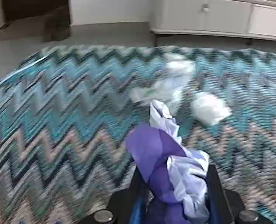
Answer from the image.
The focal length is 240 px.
### Under 70 centimeters from the camera, the white paper wad seen at <210, 109>? Reply YES or NO.
YES.

### Roughly how far is the crumpled white plastic bag seen at <164, 85> from the white paper wad seen at <210, 109> in the actual scene? Report lengths in cm. Tell me briefly.
That's roughly 7.3 centimeters.

### distance camera the crumpled white plastic bag seen at <164, 85>
Report lengths in cm. Tell me briefly.
It's roughly 33.0 centimeters from the lens.

### What's the depth to the low white sideboard seen at <249, 19>? Report lengths in cm. Tell me briefly.
I'd say 135.8 centimeters.

### How far is the zigzag-patterned blanket seen at <56, 143> from me, looking through this camera? Report lengths in cm. Tell me briefly.
29.7 centimeters, roughly.

### Depth order question: does the point at <222, 21> come after the point at <55, 141> going away from the camera? Reply YES or NO.
YES.

### Who's farther from the camera here, the point at <267, 38> or the point at <27, 136>? Tell me briefly.
The point at <267, 38> is further away.

### Find the depth of the point at <267, 11>. Report lengths in cm. Tell me briefly.
130.8 centimeters.

